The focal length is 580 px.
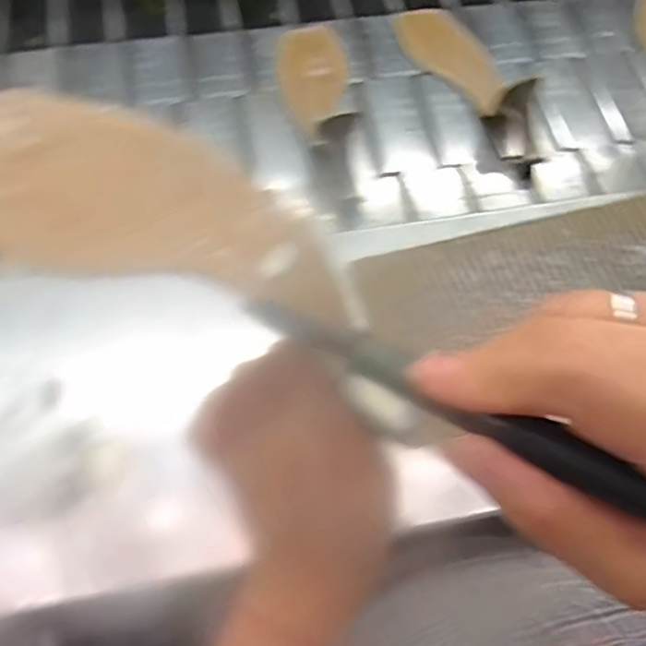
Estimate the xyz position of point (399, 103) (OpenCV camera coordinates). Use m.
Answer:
(0.081, -0.234, 0.626)

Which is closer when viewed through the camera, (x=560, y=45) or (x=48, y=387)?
(x=48, y=387)

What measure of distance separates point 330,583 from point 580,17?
2.360 ft

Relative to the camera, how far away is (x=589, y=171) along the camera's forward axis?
1.962ft

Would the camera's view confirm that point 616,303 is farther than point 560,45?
No

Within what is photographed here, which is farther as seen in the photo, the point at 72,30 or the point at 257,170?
the point at 72,30

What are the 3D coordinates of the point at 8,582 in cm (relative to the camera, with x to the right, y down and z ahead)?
(-20.6, 17.0, 38.3)

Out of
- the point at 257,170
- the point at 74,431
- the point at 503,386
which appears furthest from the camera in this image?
the point at 257,170

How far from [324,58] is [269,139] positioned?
12.1cm

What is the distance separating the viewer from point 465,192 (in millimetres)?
578

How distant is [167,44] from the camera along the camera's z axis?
64.7cm

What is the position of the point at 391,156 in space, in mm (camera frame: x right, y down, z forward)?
(71, -172, 603)

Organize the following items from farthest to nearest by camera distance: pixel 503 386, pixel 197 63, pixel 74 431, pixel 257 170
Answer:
pixel 197 63, pixel 257 170, pixel 74 431, pixel 503 386

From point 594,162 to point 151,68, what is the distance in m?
0.480

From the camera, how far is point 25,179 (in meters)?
0.200

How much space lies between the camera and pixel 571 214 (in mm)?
505

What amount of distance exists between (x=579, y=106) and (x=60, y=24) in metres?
0.587

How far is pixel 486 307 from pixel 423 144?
0.221 meters

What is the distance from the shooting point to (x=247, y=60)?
2.106ft

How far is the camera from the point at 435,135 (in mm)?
617

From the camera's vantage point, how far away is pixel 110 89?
0.615m

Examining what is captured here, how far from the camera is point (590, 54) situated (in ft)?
2.194

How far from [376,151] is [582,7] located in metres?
0.339
